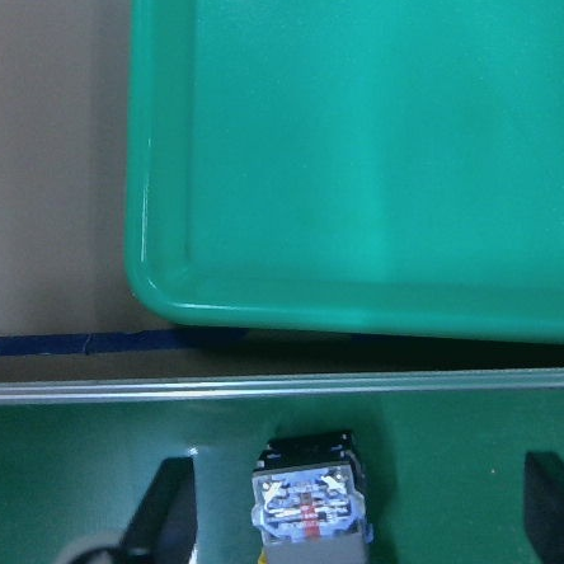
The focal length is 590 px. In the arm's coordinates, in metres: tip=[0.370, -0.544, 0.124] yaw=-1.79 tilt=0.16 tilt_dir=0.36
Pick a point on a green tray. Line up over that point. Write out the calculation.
Green tray: pixel (457, 145)
Where the gripper would land: (359, 419)
Error right in the image: about 0.047 m
Error up in the image: about 0.111 m
Image right, in the arm's axes = (cos(yaw), sin(yaw)) = (cos(-1.79), sin(-1.79)) = (-0.217, -0.976)
Image up, in the arm's axes = (-sin(yaw), cos(yaw)) = (0.976, -0.217)
Move = error right * image right + error up * image up = 0.047 * (-0.217, -0.976) + 0.111 * (0.976, -0.217) = (0.098, -0.070) m
Target = tip + move = (0.370, -0.544) + (0.098, -0.070) = (0.468, -0.614) m
Distance to move = sqrt(0.098^2 + (-0.070)^2) = 0.120 m
Lined up to begin with (within 0.02 m)? 0.120 >= 0.02, so no
